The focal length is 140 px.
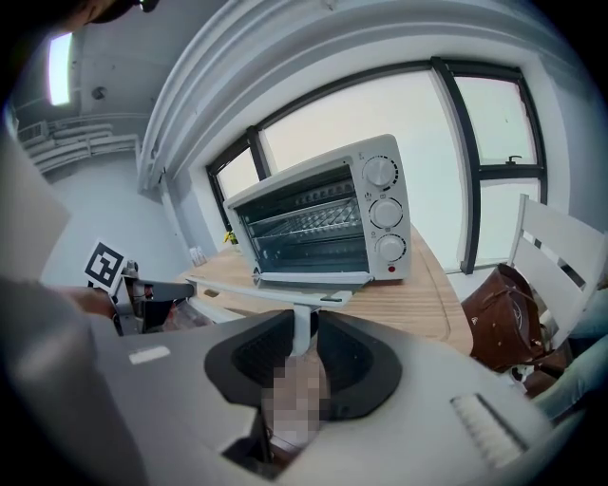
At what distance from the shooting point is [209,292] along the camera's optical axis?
18.37 inches

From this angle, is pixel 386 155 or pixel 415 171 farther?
pixel 415 171

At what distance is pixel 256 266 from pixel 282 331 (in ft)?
1.160

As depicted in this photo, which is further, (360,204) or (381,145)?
(360,204)

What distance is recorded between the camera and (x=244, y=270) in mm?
588

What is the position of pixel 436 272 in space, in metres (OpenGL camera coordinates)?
(0.279, -0.070, -0.243)

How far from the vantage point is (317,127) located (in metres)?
0.977

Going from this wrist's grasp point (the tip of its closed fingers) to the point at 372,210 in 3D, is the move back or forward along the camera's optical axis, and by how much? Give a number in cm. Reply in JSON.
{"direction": "forward", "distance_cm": 11.0}

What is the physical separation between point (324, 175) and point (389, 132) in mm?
1012

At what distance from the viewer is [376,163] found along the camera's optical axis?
0.181 meters

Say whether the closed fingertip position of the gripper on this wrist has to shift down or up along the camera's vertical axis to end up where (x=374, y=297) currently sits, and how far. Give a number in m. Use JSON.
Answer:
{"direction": "down", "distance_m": 0.059}

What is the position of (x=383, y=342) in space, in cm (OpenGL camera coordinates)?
(3.9, -5.2, -5.9)

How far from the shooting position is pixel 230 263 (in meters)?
0.733

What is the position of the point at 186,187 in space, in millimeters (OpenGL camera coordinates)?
(-1600, 702, -1502)

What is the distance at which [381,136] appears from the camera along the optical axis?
0.553 feet

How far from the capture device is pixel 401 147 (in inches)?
31.57

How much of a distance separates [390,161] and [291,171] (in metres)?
0.169

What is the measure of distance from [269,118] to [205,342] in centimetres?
155.1

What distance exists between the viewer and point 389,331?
2.63 inches

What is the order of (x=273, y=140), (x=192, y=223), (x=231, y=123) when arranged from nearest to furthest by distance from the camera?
(x=231, y=123) → (x=273, y=140) → (x=192, y=223)

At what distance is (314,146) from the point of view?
1054mm

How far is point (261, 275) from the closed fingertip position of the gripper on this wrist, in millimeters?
342

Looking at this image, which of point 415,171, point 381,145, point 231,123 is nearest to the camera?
point 381,145

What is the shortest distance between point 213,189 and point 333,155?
2.014m

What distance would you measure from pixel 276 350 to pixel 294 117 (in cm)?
146.4

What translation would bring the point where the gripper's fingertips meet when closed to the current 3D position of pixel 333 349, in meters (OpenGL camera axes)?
(0.025, -0.021, 0.025)

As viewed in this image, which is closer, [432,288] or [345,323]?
[345,323]
